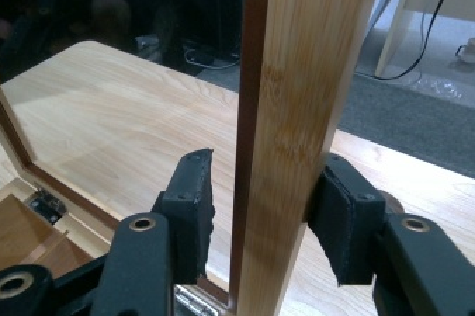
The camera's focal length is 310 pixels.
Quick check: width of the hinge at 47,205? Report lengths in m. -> Something like 0.016 m.
